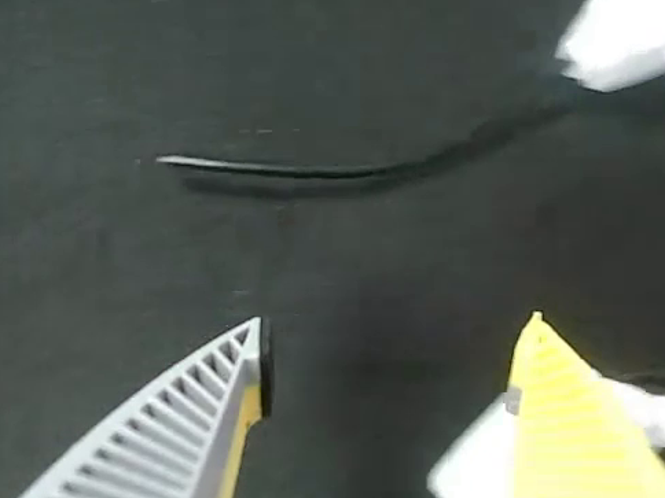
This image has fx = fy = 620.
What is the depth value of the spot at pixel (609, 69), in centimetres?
18.9 cm
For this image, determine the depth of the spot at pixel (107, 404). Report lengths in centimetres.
17.1 cm
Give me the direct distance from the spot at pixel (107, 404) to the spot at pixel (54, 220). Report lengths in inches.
2.3 in
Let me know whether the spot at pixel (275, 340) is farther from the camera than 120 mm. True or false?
true
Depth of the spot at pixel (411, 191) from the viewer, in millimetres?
195 mm
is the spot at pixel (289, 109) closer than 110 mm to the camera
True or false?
false
